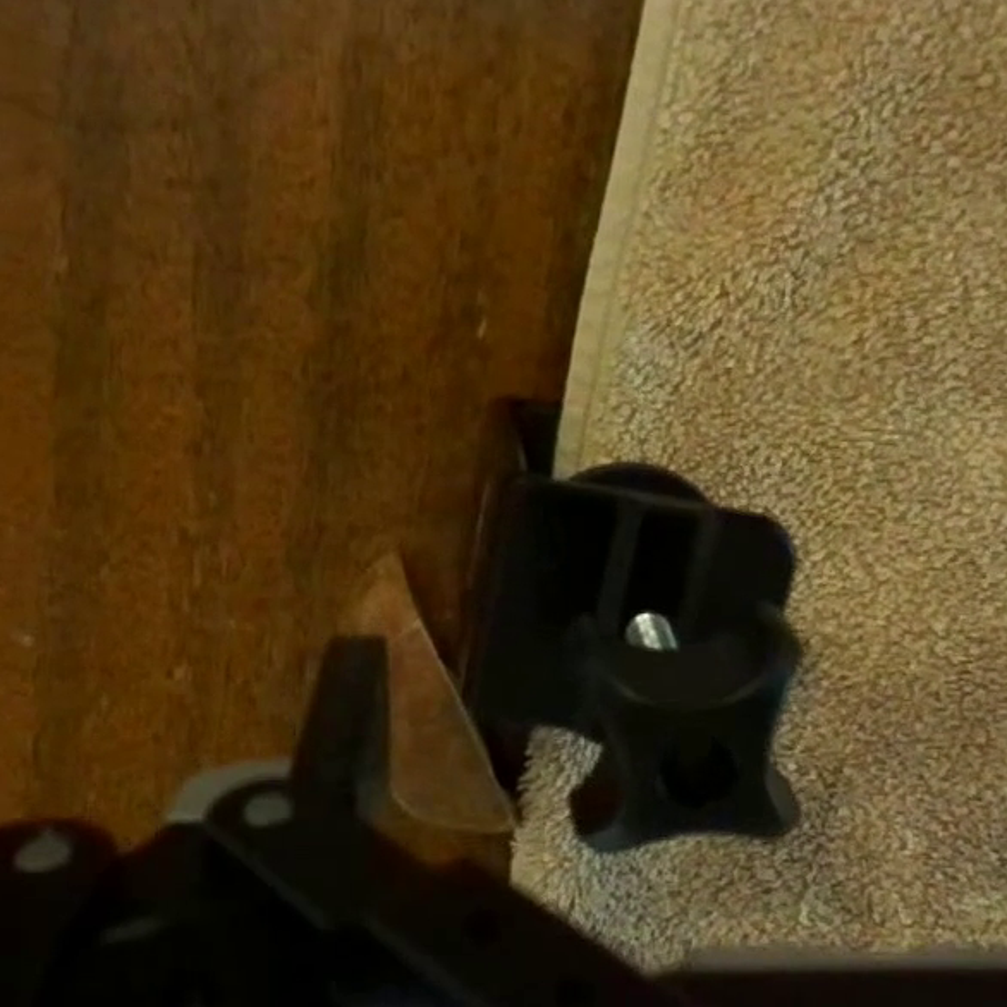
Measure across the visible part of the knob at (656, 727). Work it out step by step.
True size ~ 3.4 cm
Edges: (588, 727), (775, 727)
Apparent size = 775 - 588 = 187 px
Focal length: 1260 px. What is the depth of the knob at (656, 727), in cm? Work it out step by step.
Distance = focal length * true size / apparent size = 1260 * 3.4 / 187 = 22.9 cm
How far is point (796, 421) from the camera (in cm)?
27.4
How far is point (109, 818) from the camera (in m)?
0.303
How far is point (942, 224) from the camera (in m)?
0.264
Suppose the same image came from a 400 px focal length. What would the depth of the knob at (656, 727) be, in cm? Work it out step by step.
Distance = focal length * true size / apparent size = 400 * 3.4 / 187 = 7.3 cm
